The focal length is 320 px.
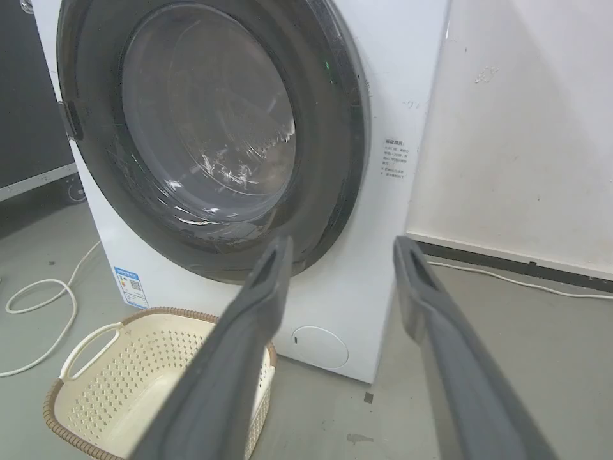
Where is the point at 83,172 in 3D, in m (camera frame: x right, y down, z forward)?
(-0.417, -0.109, 0.611)

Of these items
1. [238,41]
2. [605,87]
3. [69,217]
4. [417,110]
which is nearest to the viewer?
[417,110]

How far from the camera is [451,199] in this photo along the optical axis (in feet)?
2.94

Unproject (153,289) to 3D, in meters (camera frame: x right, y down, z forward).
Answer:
(-0.331, 0.128, 0.705)

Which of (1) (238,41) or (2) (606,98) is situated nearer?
(1) (238,41)

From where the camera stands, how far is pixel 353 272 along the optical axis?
0.48m

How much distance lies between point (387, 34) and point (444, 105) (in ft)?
1.84

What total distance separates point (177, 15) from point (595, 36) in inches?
33.43

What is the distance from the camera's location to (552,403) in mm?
573

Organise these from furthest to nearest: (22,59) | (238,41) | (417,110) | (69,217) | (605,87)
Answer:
1. (69,217)
2. (22,59)
3. (605,87)
4. (238,41)
5. (417,110)

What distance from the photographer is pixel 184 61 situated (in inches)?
17.98

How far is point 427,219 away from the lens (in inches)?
37.61

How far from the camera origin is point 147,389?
61.6 cm

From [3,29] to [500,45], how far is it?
1.37 metres

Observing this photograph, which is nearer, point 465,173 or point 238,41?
point 238,41

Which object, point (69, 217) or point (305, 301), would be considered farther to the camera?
point (69, 217)

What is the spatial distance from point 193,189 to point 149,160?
0.08m

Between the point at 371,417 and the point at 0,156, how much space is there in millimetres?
1281

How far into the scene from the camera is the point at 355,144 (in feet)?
1.10

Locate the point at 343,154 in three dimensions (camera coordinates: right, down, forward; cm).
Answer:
(4.2, -8.5, 34.9)

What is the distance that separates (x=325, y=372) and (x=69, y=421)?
0.43 metres

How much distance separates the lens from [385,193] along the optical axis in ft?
1.31

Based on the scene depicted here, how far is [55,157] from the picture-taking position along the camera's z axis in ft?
3.79
